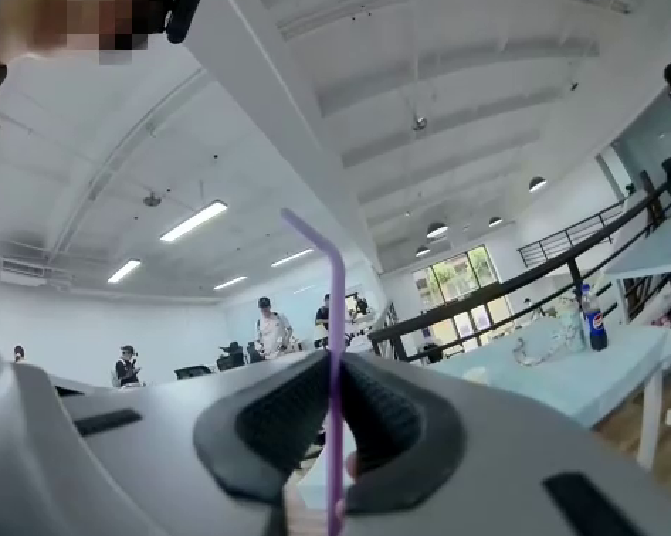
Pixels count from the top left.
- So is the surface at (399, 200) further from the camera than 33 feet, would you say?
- Nope
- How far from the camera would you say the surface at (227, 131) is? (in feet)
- Around 7.2 feet.
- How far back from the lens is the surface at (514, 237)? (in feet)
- It's about 19.6 feet away.
